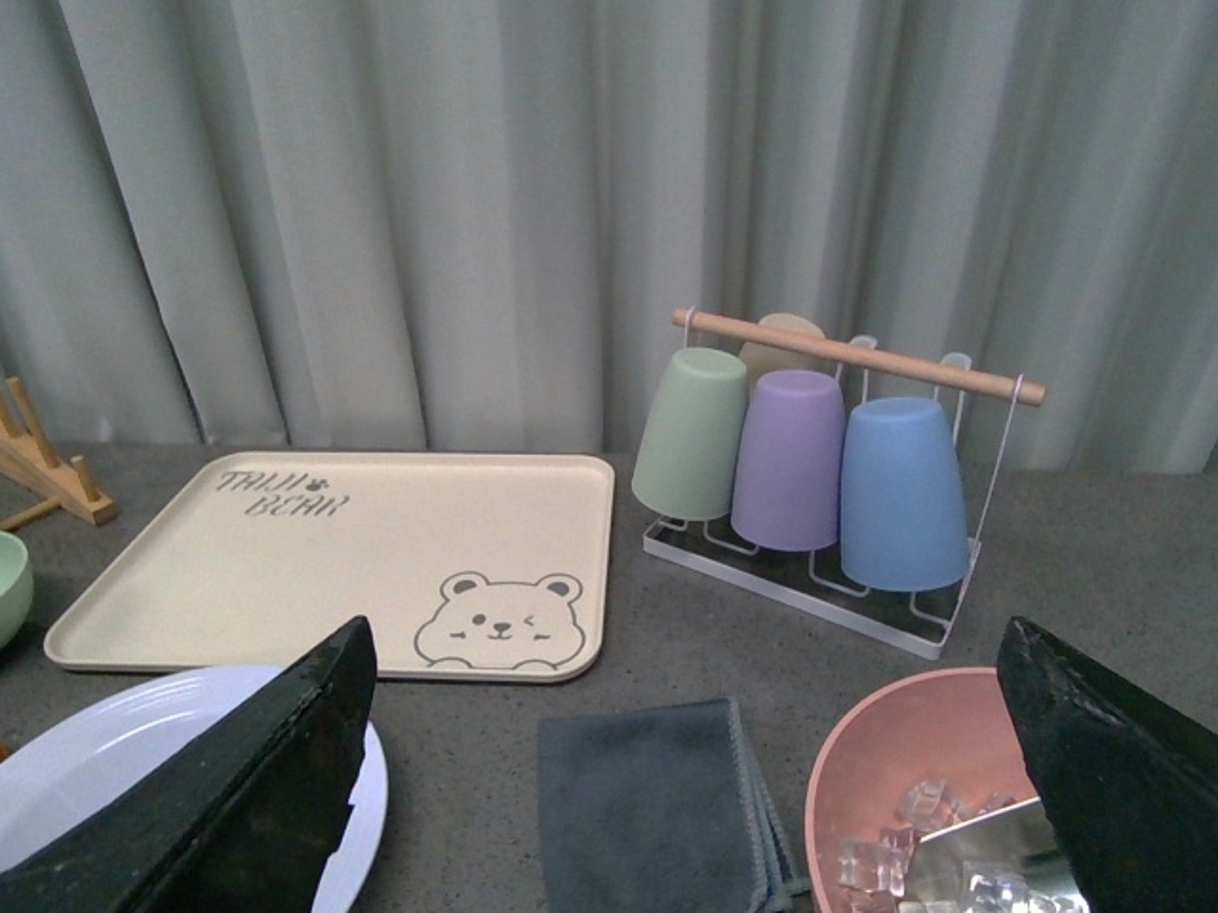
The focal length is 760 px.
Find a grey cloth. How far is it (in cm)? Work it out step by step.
Location: (657, 816)
Edges: (541, 822), (770, 803)
Size in the image = √((770 - 541)² + (822 - 803)²) = 230 px
True size ≈ 12.0 cm
Distance from the camera = focal length × true size / size in the image = 760 × 12.0 / 230 = 39.7 cm
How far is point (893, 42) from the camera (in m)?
0.58
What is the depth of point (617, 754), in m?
0.42
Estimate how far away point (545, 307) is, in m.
0.67
